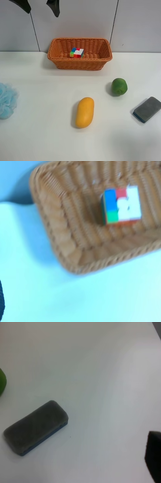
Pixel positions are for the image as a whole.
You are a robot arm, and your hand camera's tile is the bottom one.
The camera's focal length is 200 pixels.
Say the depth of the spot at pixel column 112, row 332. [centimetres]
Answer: 46.8 cm
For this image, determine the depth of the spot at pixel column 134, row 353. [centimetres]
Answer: 45.7 cm
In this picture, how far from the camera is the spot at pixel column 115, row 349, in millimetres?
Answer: 455 mm
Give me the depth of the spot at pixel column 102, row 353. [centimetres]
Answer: 44.8 cm
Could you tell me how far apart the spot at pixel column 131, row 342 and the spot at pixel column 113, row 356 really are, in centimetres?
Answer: 5.7 cm
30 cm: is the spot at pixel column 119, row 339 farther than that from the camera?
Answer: yes
